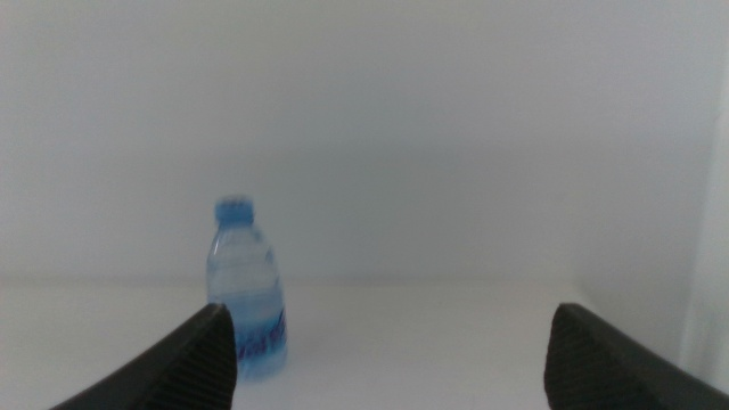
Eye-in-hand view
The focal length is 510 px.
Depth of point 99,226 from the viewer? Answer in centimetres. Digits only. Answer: 65.4
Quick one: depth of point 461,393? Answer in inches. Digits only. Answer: 17.0
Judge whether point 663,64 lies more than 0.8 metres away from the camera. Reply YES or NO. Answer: NO.
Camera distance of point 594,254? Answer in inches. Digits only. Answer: 24.5
